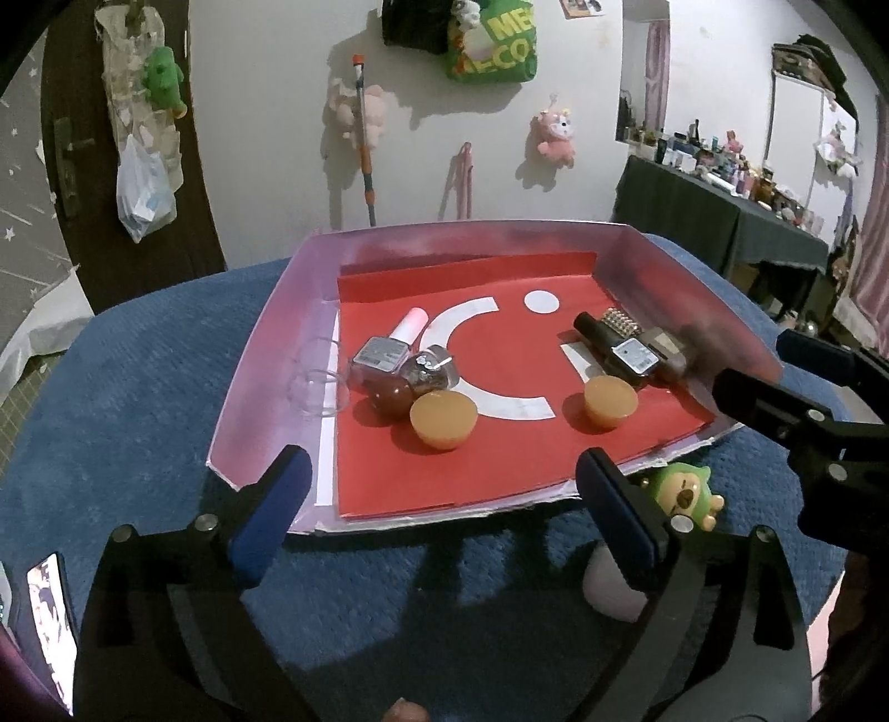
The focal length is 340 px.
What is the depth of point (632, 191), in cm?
125.6
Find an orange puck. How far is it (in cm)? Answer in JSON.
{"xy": [443, 418], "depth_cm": 18.8}
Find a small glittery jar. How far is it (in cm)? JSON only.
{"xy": [431, 371], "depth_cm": 20.6}
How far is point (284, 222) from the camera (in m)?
1.235
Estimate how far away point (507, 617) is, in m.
0.121
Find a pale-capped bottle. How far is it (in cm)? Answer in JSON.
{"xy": [389, 347], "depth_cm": 23.1}
